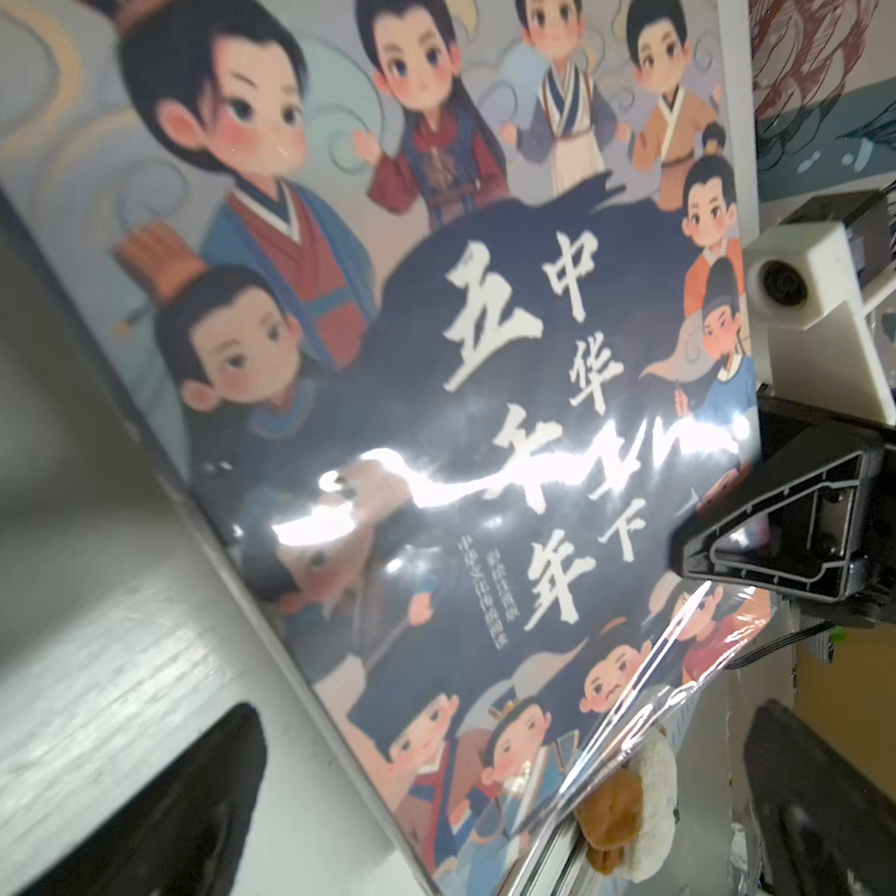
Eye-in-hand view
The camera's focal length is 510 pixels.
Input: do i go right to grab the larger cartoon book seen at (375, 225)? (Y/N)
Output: N.
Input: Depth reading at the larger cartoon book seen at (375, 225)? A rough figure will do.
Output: I'd estimate 0.10 m.
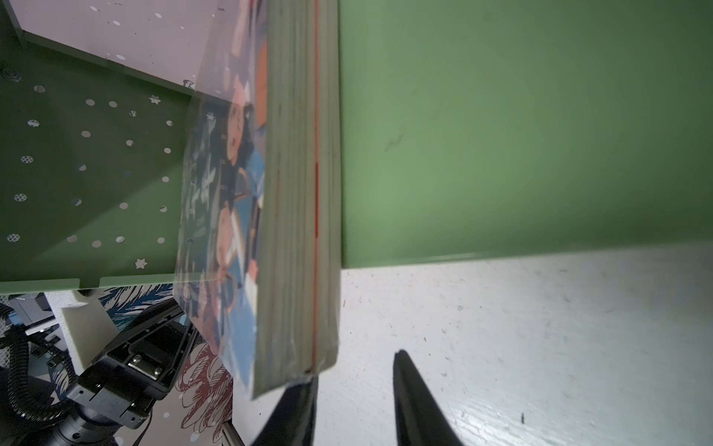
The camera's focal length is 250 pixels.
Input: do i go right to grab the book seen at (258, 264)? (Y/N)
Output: N.
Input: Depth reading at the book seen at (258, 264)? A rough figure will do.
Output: I'd estimate 0.07 m.
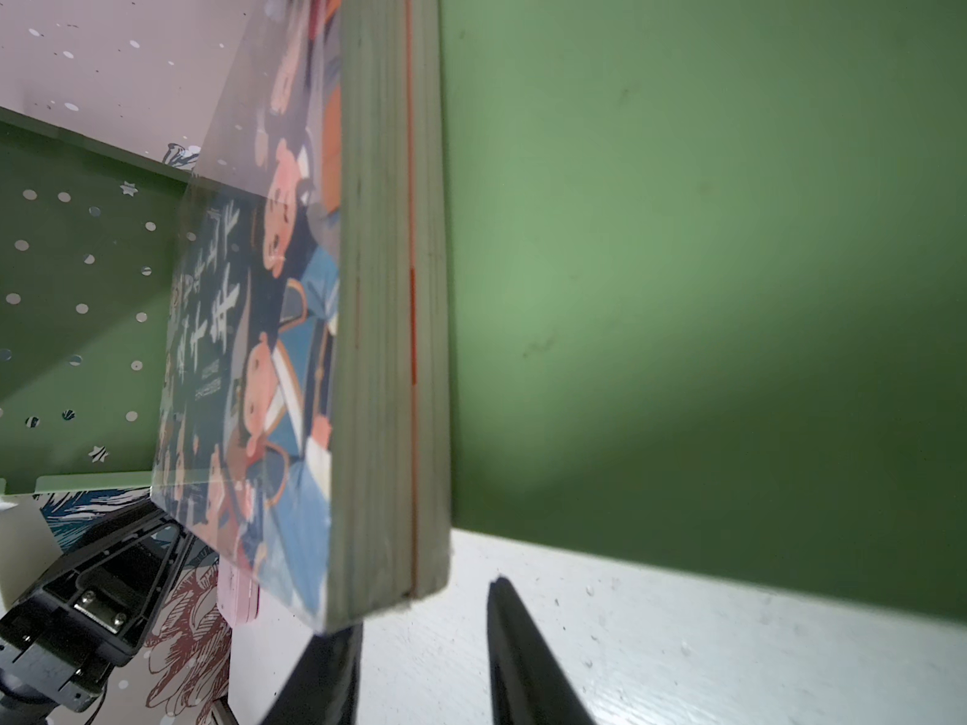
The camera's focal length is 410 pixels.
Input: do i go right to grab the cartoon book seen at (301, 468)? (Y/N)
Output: N.
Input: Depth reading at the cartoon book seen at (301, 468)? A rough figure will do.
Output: I'd estimate 0.08 m.
